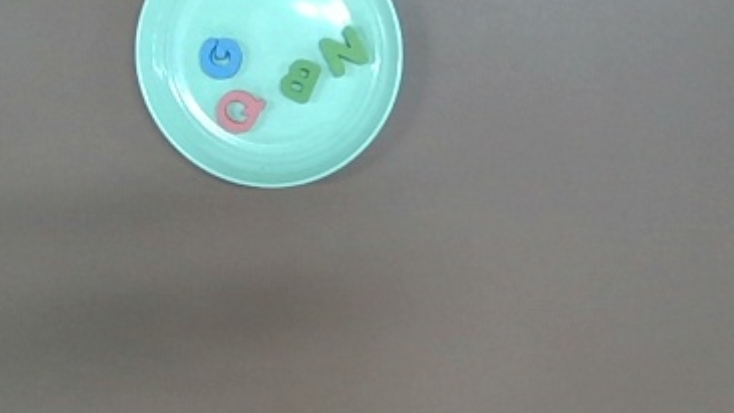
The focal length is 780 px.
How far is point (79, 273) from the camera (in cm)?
62.5
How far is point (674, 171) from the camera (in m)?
0.61
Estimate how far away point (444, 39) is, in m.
0.60
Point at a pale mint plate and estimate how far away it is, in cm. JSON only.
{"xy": [269, 27], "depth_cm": 59.4}
